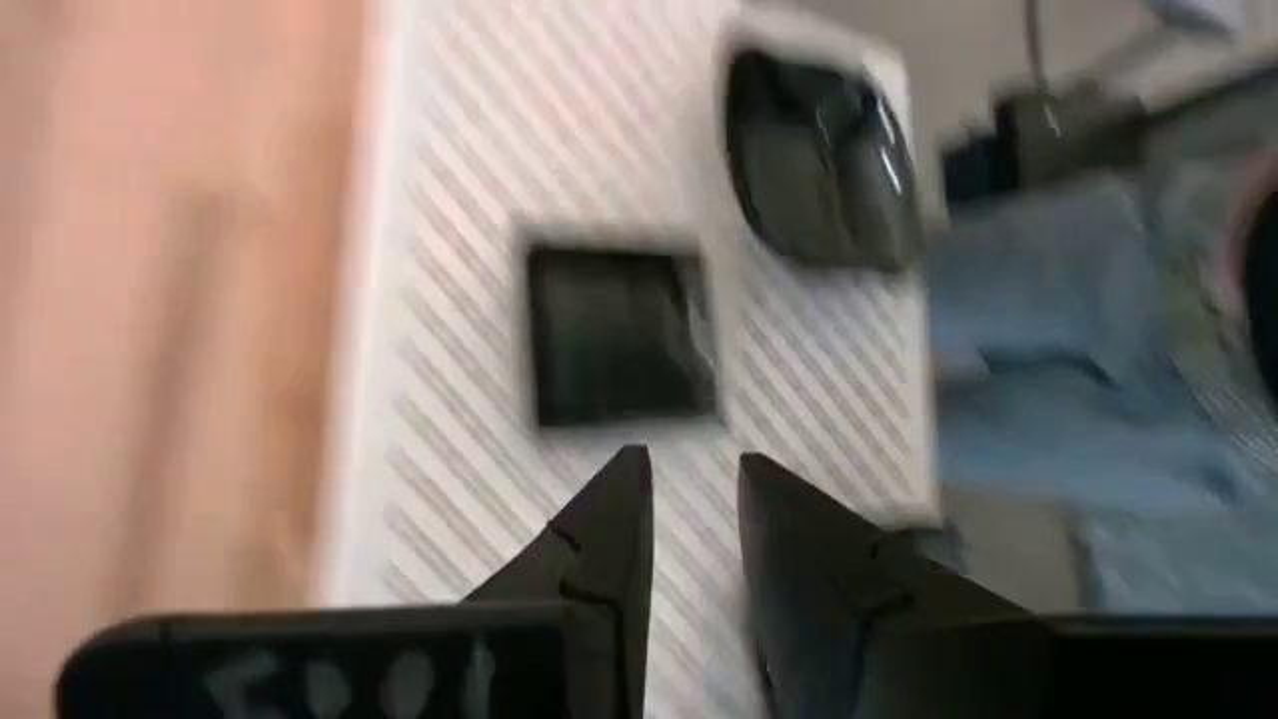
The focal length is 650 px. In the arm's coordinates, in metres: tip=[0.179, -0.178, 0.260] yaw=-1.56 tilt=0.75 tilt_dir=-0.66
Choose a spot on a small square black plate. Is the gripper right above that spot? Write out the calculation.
Small square black plate: at (624, 342)
Going straight down, the gripper lands at: (511, 490)
Gap right in the image ≈ 0.034 m
Gap up in the image ≈ 0.048 m
Image right, in the arm's axes = (cos(yaw), sin(yaw)) = (cos(-1.56), sin(-1.56)) = (0.011, -1.000)
Image up, in the arm's axes = (-sin(yaw), cos(yaw)) = (1.000, 0.011)
Move = gap right × image right + gap up × image up = 0.034 × (0.011, -1.000) + 0.048 × (1.000, 0.011) = (0.048, -0.033) m
Goal = tip + move = (0.179, -0.178) + (0.048, -0.033) = (0.227, -0.211) m
Length of the move = √(0.048² + (-0.033)²) = 0.058 m
Lined up (within 0.02 m)? 0.058 ≥ 0.02, so no
